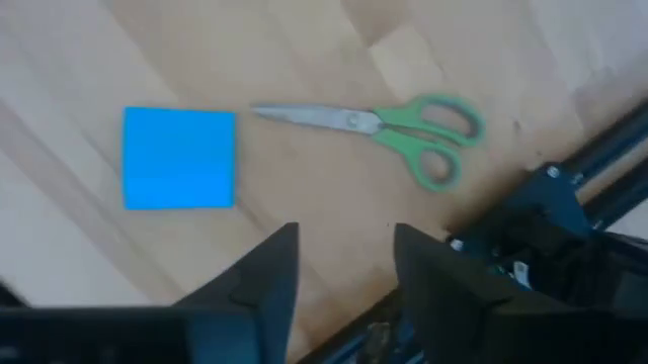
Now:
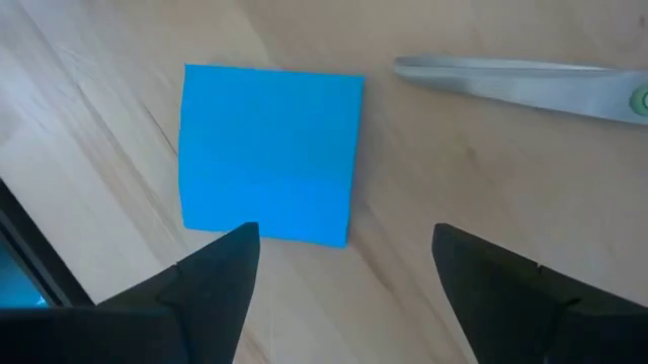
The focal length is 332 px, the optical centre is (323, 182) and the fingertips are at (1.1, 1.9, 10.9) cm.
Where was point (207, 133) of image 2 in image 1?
[146, 148]
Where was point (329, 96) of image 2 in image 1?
[218, 122]
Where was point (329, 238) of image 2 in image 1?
[221, 202]
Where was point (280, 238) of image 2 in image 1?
[192, 206]
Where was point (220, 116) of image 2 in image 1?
[154, 137]
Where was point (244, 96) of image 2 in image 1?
[168, 124]
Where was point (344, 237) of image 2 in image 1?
[230, 201]
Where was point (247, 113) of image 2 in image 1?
[171, 133]
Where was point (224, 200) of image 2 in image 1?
[157, 185]
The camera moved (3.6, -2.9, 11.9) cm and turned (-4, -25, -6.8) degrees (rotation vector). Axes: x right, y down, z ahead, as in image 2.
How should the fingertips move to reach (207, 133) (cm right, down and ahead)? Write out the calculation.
Match in image 1: (146, 148)
Lens distortion: small
Corrected for the turn = (146, 148) rotated by (4, 25, 6.8) degrees = (310, 119)
Parallax in x = 310 - 207 = 103 px
Pixels from centre = 310 - 323 = -13 px
Depth = (focal length * move right - pixels from centre * move ahead) / parallax = (332 * 3.6 - (-13) * 11.9) / 103 = (1195.2 - (-154.7)) / 103 = 1349.9 / 103 = 13.1 cm
Right of the camera = (x - centre x) * depth / focal length = (207 - 323) * 13.1 / 332 = -4.6 cm
Down from the camera = (y - centre y) * depth / focal length = (133 - 182) * 13.1 / 332 = -1.9 cm
Offset = (right, down, depth) - fingertips = (-4.6, -1.9, 13.1) - (1.1, 1.9, 10.9) = (-5.7, -3.8, 2.2) cm
Would the fingertips close on that exact spot? no
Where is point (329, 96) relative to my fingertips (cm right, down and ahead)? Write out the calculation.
Match in image 1: (218, 122)
Lens distortion: small
Corrected for the turn = (218, 122) rotated by (4, 25, 6.8) degrees = (375, 97)
Parallax in x = 375 - 329 = 46 px
Pixels from centre = 375 - 323 = 52 px
Depth = (focal length * move right - pixels from centre * move ahead) / parallax = (332 * 3.6 - 52 * 11.9) / 46 = (1195.2 - 618.8) / 46 = 576.4 / 46 = 12.5 cm
Right of the camera = (x - centre x) * depth / focal length = (329 - 323) * 12.5 / 332 = 0.2 cm
Down from the camera = (y - centre y) * depth / focal length = (96 - 182) * 12.5 / 332 = -3.2 cm
Offset = (right, down, depth) - fingertips = (0.2, -3.2, 12.5) - (1.1, 1.9, 10.9) = (-0.9, -5.1, 1.6) cm
Would the fingertips close on that exact spot? no
